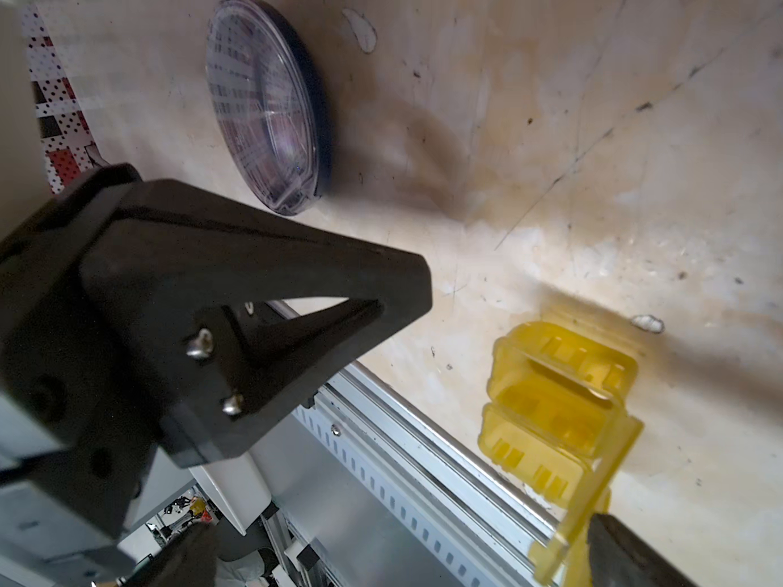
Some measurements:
Tell me whether the round navy pillbox is left or right of the end effector.
left

Would the round navy pillbox remain out ahead of the end effector after it moves 5 centimetres forward? (Y/N)
Y

For alignment with the round navy pillbox, how much vertical motion in the tool frame does the gripper need? [centimetres] Use signs: + is up.
9.6

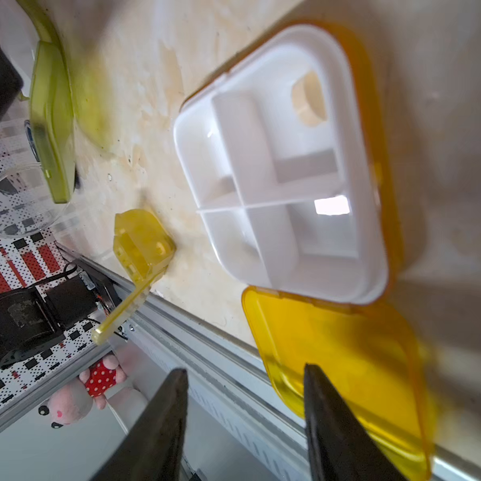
Tell me whether the orange lid at 345,362 is left or right of the end effector.
right

